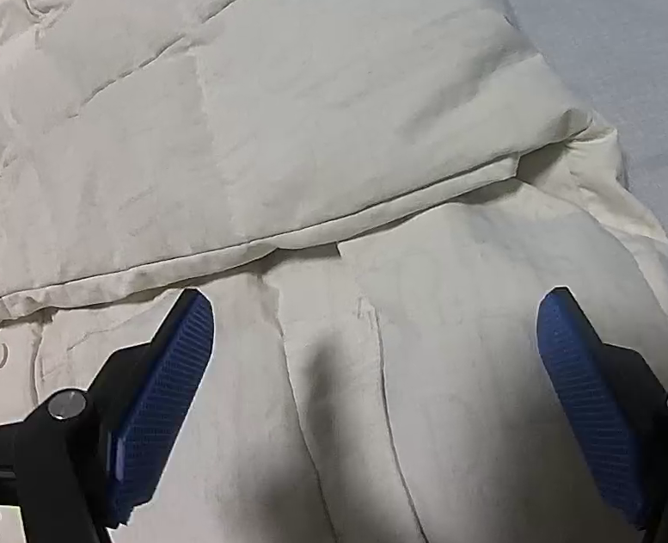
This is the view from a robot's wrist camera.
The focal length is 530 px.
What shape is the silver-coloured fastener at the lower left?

It is round.

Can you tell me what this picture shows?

A cream padded garment lies folded on a pale bluish-grey surface, with the two fingers of a gripper reaching in over it.

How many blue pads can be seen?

There are two blue pads.

Guess how far the surface at x=376, y=502 is from the lens. [inches]

approx. 4.9 inches

Given 3 inches, is the large cream padded coat near x=243, y=84 nearer the camera than that?

no

Is the surface at x=326, y=531 nearer the camera than the surface at x=82, y=408, or is it the reverse?

the surface at x=82, y=408

Between the large cream padded coat near x=243, y=84 and the surface at x=82, y=408, how far is it? [inches]

approx. 5.1 inches

